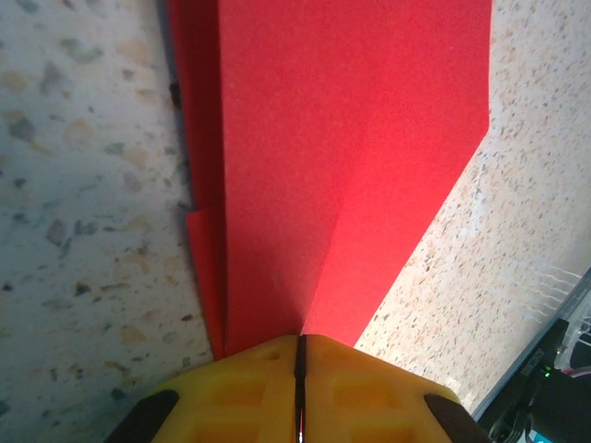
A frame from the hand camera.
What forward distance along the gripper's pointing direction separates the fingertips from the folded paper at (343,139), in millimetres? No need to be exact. 9
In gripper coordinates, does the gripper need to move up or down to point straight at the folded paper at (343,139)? up
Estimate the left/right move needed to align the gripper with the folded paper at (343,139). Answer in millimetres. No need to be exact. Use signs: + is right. 9
